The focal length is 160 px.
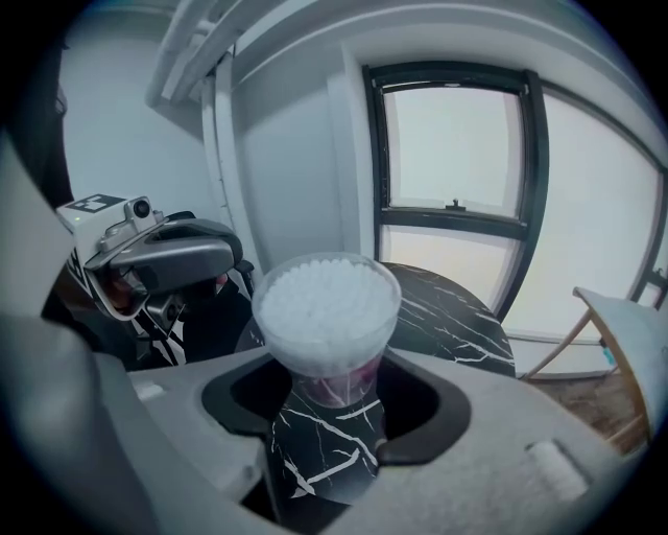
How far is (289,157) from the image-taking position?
0.691 meters

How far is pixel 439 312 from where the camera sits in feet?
1.389

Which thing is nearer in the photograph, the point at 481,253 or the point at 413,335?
the point at 413,335

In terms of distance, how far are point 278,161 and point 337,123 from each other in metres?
0.386

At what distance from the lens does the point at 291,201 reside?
80.8 centimetres

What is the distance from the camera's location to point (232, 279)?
1050 millimetres

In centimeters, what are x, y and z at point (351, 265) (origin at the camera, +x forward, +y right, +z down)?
(7.8, 0.8, -0.1)

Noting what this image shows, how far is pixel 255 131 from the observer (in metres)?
0.693

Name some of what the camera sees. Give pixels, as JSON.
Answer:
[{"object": "cotton swab container", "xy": [327, 315]}]

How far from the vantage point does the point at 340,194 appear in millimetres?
667

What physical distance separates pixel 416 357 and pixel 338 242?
0.744 metres

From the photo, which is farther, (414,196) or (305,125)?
(414,196)

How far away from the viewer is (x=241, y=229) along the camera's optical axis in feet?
2.650

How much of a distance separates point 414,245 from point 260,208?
103.7 centimetres

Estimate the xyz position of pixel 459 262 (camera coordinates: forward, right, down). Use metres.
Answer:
(0.852, 0.786, -0.032)

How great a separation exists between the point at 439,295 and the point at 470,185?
684mm

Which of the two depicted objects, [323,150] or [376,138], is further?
[376,138]

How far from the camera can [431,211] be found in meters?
0.773
